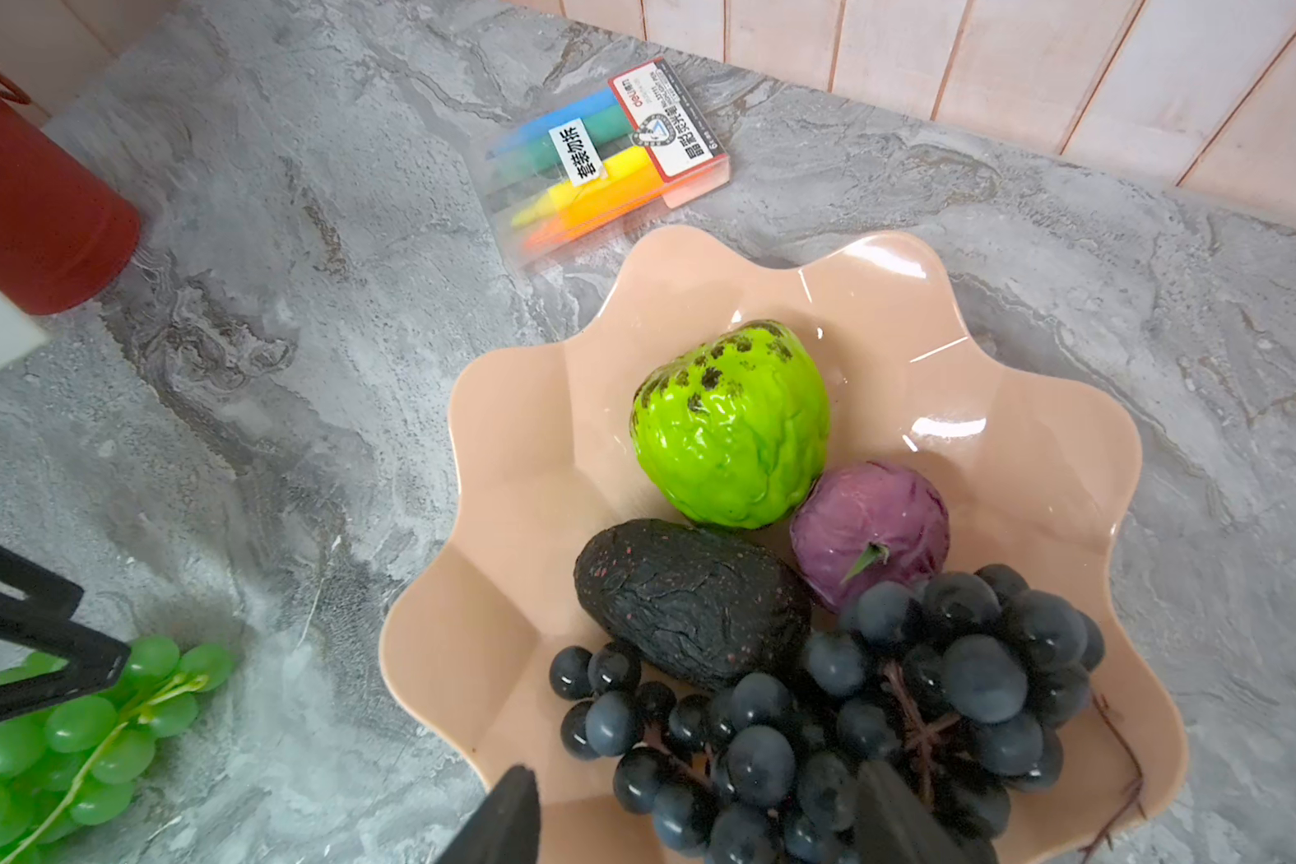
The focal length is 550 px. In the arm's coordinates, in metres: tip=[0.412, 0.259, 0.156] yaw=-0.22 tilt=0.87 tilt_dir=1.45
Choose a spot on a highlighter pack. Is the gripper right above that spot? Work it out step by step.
Highlighter pack: at (623, 150)
Going straight down, the gripper lands at: (715, 765)
Offset right in the picture: about -0.049 m
Offset up in the picture: about 0.293 m
Picture right, in the arm's axes = (cos(yaw), sin(yaw)) = (cos(-0.22), sin(-0.22)) = (0.976, -0.218)
Picture up, in the arm's axes = (-sin(yaw), cos(yaw)) = (0.218, 0.976)
Move = offset right * picture right + offset up * picture up = -0.049 * (0.976, -0.218) + 0.293 * (0.218, 0.976) = (0.016, 0.297) m
Goal = tip + move = (0.412, 0.259) + (0.016, 0.297) = (0.428, 0.556) m
Distance to move = sqrt(0.016^2 + 0.297^2) = 0.297 m
Lined up (within 0.02 m)? 0.297 >= 0.02, so no
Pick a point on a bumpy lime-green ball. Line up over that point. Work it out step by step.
Bumpy lime-green ball: at (732, 408)
Going straight down, the gripper lands at: (715, 765)
Offset right in the picture: about 0.008 m
Offset up in the picture: about 0.100 m
Picture right, in the arm's axes = (cos(yaw), sin(yaw)) = (cos(-0.22), sin(-0.22)) = (0.976, -0.218)
Picture up, in the arm's axes = (-sin(yaw), cos(yaw)) = (0.218, 0.976)
Move = offset right * picture right + offset up * picture up = 0.008 * (0.976, -0.218) + 0.100 * (0.218, 0.976) = (0.030, 0.096) m
Goal = tip + move = (0.412, 0.259) + (0.030, 0.096) = (0.442, 0.355) m
Distance to move = sqrt(0.030^2 + 0.096^2) = 0.101 m
Lined up to begin with (within 0.02 m)? 0.101 >= 0.02, so no
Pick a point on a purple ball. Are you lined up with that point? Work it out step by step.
Purple ball: at (875, 511)
Going straight down, the gripper lands at: (715, 765)
Offset right in the picture: about 0.055 m
Offset up in the picture: about 0.073 m
Picture right, in the arm's axes = (cos(yaw), sin(yaw)) = (cos(-0.22), sin(-0.22)) = (0.976, -0.218)
Picture up, in the arm's axes = (-sin(yaw), cos(yaw)) = (0.218, 0.976)
Move = offset right * picture right + offset up * picture up = 0.055 * (0.976, -0.218) + 0.073 * (0.218, 0.976) = (0.070, 0.059) m
Goal = tip + move = (0.412, 0.259) + (0.070, 0.059) = (0.482, 0.318) m
Distance to move = sqrt(0.070^2 + 0.059^2) = 0.092 m
Lined up (within 0.02 m)? 0.092 >= 0.02, so no
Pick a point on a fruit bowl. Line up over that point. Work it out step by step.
Fruit bowl: at (1023, 445)
Going straight down, the gripper lands at: (715, 765)
Offset right in the picture: about 0.114 m
Offset up in the picture: about 0.098 m
Picture right, in the arm's axes = (cos(yaw), sin(yaw)) = (cos(-0.22), sin(-0.22)) = (0.976, -0.218)
Picture up, in the arm's axes = (-sin(yaw), cos(yaw)) = (0.218, 0.976)
Move = offset right * picture right + offset up * picture up = 0.114 * (0.976, -0.218) + 0.098 * (0.218, 0.976) = (0.133, 0.071) m
Goal = tip + move = (0.412, 0.259) + (0.133, 0.071) = (0.545, 0.330) m
Distance to move = sqrt(0.133^2 + 0.071^2) = 0.151 m
Lined up to begin with (within 0.02 m)? 0.151 >= 0.02, so no
